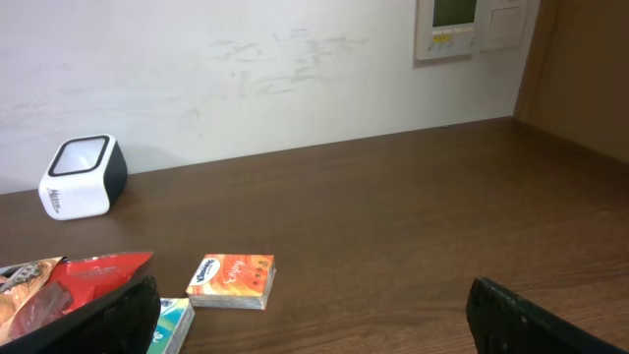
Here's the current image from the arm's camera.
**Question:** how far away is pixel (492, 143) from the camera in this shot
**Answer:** 59 centimeters

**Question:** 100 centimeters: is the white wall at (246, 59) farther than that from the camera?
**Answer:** nope

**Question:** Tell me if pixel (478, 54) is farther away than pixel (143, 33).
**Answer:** yep

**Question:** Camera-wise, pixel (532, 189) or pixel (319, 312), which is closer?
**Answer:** pixel (319, 312)

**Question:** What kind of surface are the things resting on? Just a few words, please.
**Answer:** A dark brown wooden surface

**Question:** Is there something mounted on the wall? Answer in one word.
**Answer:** Yes

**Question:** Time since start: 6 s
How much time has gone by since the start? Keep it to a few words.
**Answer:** 6 seconds

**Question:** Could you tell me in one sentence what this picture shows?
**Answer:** A small white device with a dark screen, some shiny packets and a couple of small boxes sit on a brown wooden surface against a white wall, with dark gripper fingers at the lower edges.

